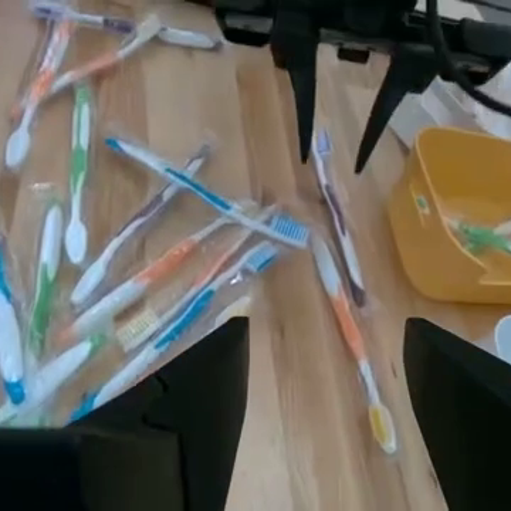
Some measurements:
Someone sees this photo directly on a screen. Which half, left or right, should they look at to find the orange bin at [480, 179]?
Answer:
Right
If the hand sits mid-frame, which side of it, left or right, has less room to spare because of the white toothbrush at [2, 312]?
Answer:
Left
